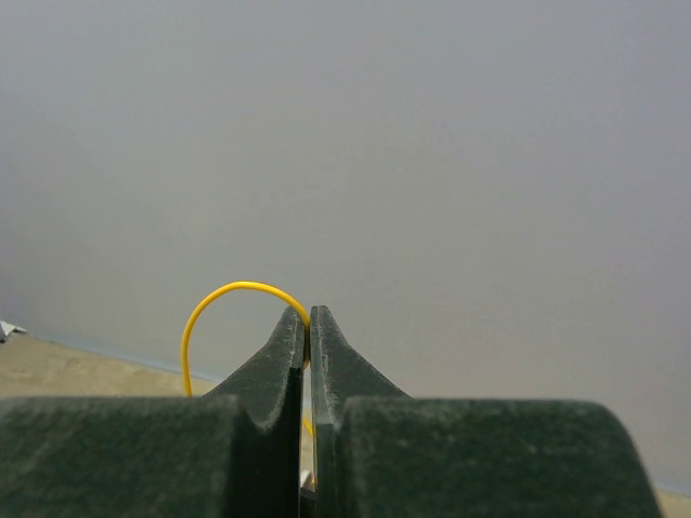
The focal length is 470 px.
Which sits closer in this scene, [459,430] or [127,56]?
[459,430]

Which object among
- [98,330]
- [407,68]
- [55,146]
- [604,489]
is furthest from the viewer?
[98,330]

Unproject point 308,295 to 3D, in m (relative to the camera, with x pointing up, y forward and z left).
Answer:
(-0.045, 0.579, 0.047)

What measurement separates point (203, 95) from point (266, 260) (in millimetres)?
201

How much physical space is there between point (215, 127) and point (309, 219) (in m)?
0.14

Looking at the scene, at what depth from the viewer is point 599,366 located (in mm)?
534

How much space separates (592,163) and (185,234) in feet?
1.46

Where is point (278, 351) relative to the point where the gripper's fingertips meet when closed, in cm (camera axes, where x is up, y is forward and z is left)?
(-0.2, -4.8, 0.2)

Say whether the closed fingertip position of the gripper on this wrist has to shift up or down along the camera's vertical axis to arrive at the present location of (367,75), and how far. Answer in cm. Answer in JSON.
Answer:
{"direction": "up", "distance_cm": 17.9}

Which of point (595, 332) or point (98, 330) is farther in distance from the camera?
point (98, 330)

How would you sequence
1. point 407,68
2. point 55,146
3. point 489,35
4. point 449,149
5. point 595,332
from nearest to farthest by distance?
point 489,35 → point 407,68 → point 449,149 → point 595,332 → point 55,146

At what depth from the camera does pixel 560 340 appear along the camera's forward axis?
528 millimetres

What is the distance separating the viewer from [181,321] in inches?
26.55

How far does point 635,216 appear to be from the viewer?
0.43 m

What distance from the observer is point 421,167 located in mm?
452

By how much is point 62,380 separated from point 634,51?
2.730ft

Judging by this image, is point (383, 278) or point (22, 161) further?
point (22, 161)

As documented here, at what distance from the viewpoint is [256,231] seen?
54.6 cm

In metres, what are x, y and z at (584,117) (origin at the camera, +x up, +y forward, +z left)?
(0.115, 0.395, -0.193)

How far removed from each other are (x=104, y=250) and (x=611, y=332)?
63.5 cm

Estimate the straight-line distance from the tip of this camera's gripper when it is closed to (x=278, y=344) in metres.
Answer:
0.04

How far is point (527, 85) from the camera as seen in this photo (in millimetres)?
391

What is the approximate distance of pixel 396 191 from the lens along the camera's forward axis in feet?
1.55

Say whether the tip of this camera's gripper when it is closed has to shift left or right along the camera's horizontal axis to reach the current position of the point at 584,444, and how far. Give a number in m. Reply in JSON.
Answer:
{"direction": "right", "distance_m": 0.029}

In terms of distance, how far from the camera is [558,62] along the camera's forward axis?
0.38m

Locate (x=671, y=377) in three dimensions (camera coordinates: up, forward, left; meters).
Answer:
(-0.127, 0.520, -0.347)

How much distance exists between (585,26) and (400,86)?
0.14 meters
